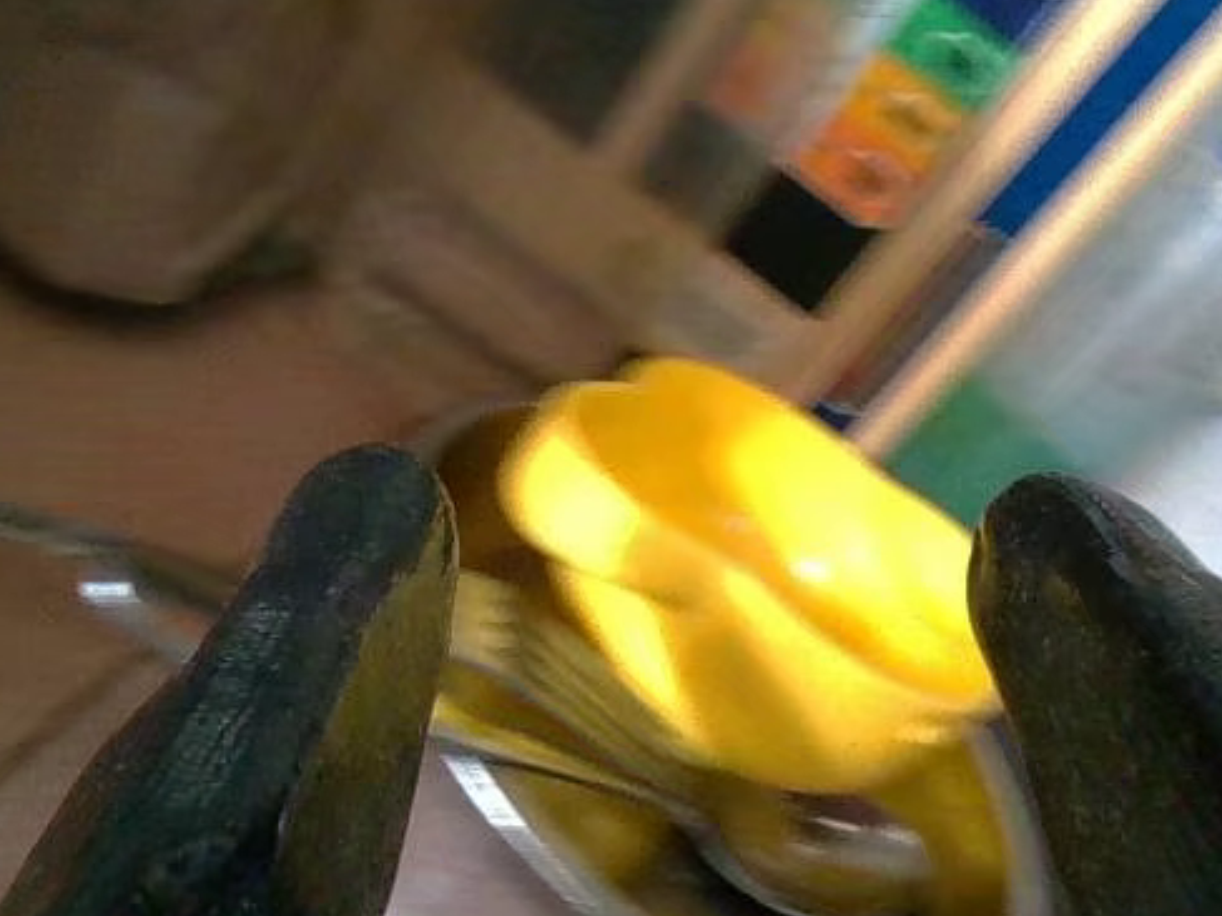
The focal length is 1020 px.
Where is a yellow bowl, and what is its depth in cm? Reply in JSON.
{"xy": [759, 580], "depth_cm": 18.1}
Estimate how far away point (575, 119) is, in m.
0.283
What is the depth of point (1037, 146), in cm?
28.0
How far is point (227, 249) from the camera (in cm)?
21.9
